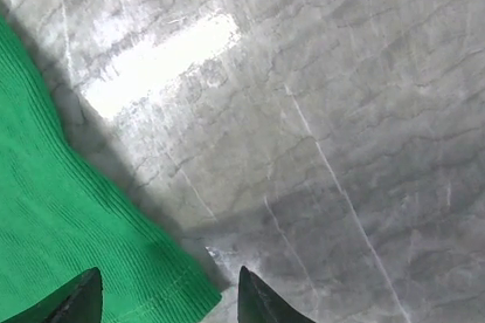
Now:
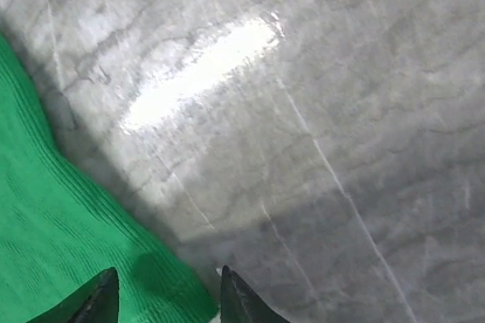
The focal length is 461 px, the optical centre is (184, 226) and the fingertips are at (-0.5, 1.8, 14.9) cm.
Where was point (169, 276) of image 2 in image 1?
[176, 265]
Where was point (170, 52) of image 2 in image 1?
[183, 56]
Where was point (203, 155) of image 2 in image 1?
[212, 153]
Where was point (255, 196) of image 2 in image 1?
[259, 191]
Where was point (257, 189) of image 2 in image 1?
[261, 185]
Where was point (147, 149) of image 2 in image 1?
[157, 146]
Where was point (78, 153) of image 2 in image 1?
[86, 148]
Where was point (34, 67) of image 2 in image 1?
[44, 63]
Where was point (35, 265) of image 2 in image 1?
[35, 256]
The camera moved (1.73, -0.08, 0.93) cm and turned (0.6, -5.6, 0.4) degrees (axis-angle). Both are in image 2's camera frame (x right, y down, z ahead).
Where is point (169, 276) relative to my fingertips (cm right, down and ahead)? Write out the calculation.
Same point in image 1: (176, 265)
Lens distortion: small
With the camera's turn undone = (176, 265) rotated by (-0.6, 5.6, -0.4) degrees = (221, 270)
Shift in x = 221 - 169 = 52 px
Pixels from centre = 221 - 184 = 37 px
Depth = (focal length * move right - pixels from centre * move ahead) / shift = (461 * 1.73 - 37 * 0.93) / 52 = (797.53 - 34.41) / 52 = 763.12 / 52 = 14.7 cm
Right of the camera = (x - centre x) * depth / focal length = (169 - 184) * 14.7 / 461 = -0.5 cm
Down from the camera = (y - centre y) * depth / focal length = (276 - 226) * 14.7 / 461 = 1.6 cm
From the fingertips = (right, down, depth) - fingertips = (-0.5, 1.6, 14.7) - (-0.5, 1.8, 14.9) = (0.0, -0.2, -0.2) cm
Between the fingers? yes
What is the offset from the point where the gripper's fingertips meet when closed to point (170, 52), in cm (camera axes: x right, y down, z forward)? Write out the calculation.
Same point in image 1: (183, 56)
Lens distortion: small
With the camera's turn undone = (183, 56) rotated by (-0.6, 5.6, -0.4) degrees = (227, 61)
Shift in x = 227 - 170 = 57 px
Pixels from centre = 227 - 184 = 43 px
Depth = (focal length * move right - pixels from centre * move ahead) / shift = (461 * 1.73 - 43 * 0.93) / 57 = (797.53 - 39.99) / 57 = 757.54 / 57 = 13.3 cm
Right of the camera = (x - centre x) * depth / focal length = (170 - 184) * 13.3 / 461 = -0.4 cm
Down from the camera = (y - centre y) * depth / focal length = (52 - 226) * 13.3 / 461 = -5.0 cm
From the fingertips = (right, down, depth) - fingertips = (-0.4, -5.0, 13.3) - (-0.5, 1.8, 14.9) = (0.1, -6.8, -1.6) cm
Between the fingers? no
